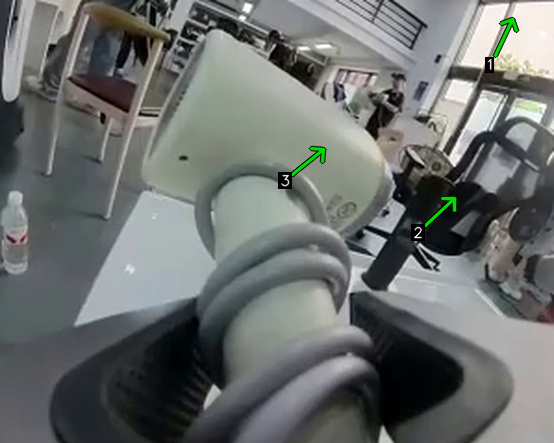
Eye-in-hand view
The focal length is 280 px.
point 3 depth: 11.3 cm
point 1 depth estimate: 378.5 cm
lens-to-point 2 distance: 124.0 cm
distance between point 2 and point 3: 141.5 cm
